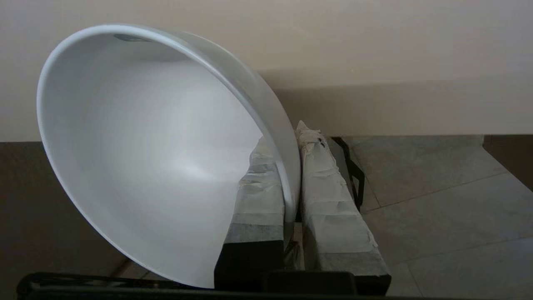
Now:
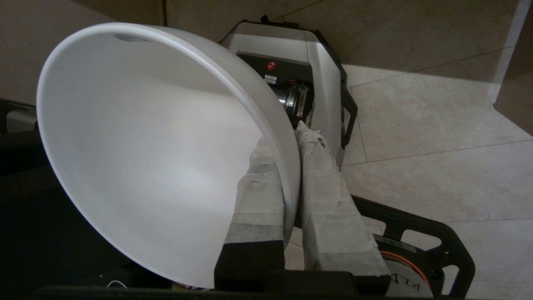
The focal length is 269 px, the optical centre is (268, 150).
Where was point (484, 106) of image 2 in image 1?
[475, 146]
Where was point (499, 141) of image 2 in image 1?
[496, 172]
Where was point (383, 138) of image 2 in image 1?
[391, 185]
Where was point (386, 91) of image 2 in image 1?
[384, 145]
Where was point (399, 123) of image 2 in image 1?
[403, 170]
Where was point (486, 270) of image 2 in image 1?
[518, 286]
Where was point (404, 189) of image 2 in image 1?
[421, 225]
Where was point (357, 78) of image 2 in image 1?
[355, 139]
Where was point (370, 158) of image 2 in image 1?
[383, 203]
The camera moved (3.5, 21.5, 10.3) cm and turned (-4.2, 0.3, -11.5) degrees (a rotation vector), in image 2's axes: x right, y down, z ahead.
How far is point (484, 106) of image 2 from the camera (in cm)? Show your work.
In image 1: (475, 146)
Lens distortion: small
Without the rotation = (475, 146) rotated by (4.2, -0.3, 11.5) degrees = (471, 167)
Shift in y = 167 − 106 = 61 px
Pixels from centre = 167 − 150 = 17 px
Depth = (focal length × move down − pixels from centre × move ahead) / shift = (269 × 21.5 − 17 × 10.3) / 61 = (5783.5 − 175.1) / 61 = 5608.4 / 61 = 91.9 cm
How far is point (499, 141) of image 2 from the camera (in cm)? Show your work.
In image 1: (496, 172)
Lens distortion: small
Without the rotation = (496, 172) rotated by (4.2, -0.3, 11.5) degrees = (485, 197)
Shift in y = 197 − 141 = 56 px
Pixels from centre = 197 − 150 = 47 px
Depth = (focal length × move down − pixels from centre × move ahead) / shift = (269 × 21.5 − 47 × 10.3) / 56 = (5783.5 − 484.1) / 56 = 5299.4 / 56 = 94.6 cm
